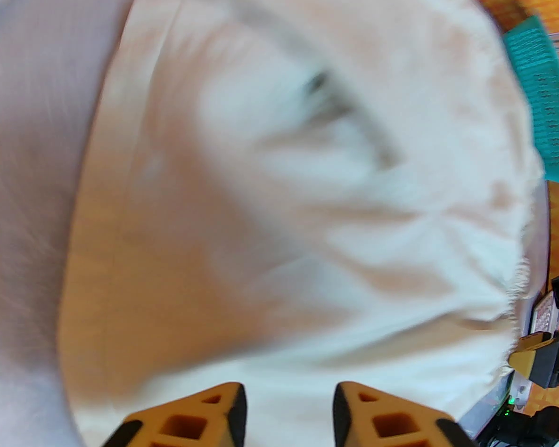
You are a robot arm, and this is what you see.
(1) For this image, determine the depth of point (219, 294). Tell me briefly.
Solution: Point (219, 294) lies at roughly 0.130 metres from the camera.
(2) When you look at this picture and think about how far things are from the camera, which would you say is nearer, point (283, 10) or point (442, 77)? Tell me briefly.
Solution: Of point (283, 10) and point (442, 77), the one in front from the camera's view is point (283, 10).
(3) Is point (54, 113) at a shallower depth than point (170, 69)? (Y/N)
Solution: Y
